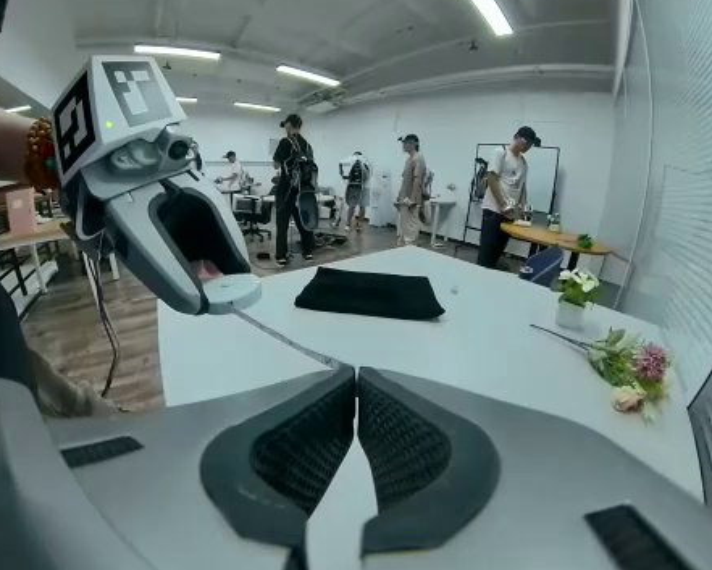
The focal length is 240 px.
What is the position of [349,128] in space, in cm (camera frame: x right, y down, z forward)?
(-16.0, -370.5, 506.8)

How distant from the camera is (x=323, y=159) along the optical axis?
19.682ft

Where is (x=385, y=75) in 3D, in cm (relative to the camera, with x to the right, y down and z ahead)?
(55.6, -394.5, 359.8)

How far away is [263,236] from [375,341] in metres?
4.025

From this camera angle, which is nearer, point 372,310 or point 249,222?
point 372,310

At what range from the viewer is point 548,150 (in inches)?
93.20

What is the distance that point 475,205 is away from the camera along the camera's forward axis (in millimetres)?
3484

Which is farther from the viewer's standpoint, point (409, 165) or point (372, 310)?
point (409, 165)

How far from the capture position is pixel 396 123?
414.9cm

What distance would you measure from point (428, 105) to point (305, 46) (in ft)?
8.455

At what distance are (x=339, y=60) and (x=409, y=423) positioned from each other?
5.827 metres

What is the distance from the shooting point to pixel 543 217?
268.4 cm

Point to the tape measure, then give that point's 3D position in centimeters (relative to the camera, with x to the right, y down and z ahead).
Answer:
(228, 299), at (-8.8, 1.2, 15.9)

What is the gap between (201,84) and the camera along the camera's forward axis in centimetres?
398.5

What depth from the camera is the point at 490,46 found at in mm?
2179

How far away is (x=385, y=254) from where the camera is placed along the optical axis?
0.979 m

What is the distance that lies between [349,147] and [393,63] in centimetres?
239.1

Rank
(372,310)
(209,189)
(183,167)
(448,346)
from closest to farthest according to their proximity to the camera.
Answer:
(183,167), (209,189), (448,346), (372,310)

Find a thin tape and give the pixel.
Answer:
(283,341)
